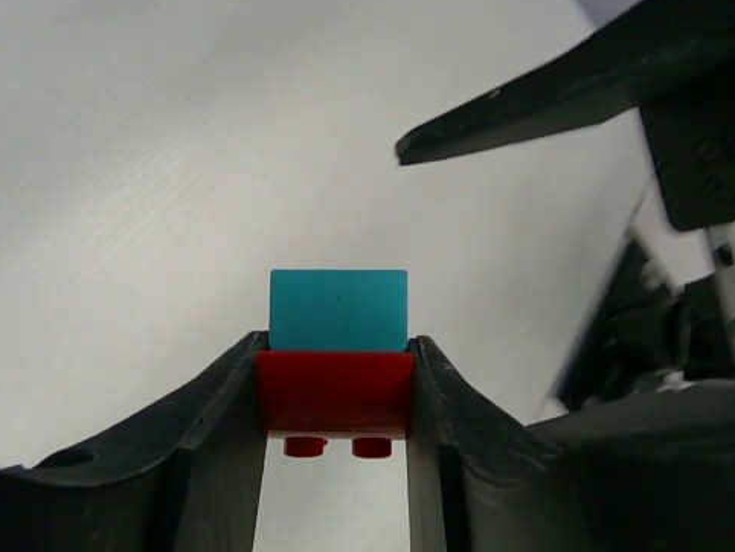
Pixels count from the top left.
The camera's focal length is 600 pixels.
- depth to the point at <214, 548>: 8.8 cm.
- sensor-to-point at <224, 34> distance: 37.2 cm.
- sensor-to-point at <438, 279> distance: 44.5 cm.
- camera depth of the point at <539, 189>: 52.3 cm.
- the point at <706, 95> camera depth: 15.3 cm.
- depth to the point at <458, 77>: 48.4 cm.
- camera range to the point at <211, 147>: 35.8 cm.
- distance from the point at <438, 279> to the point at <224, 34>: 22.2 cm.
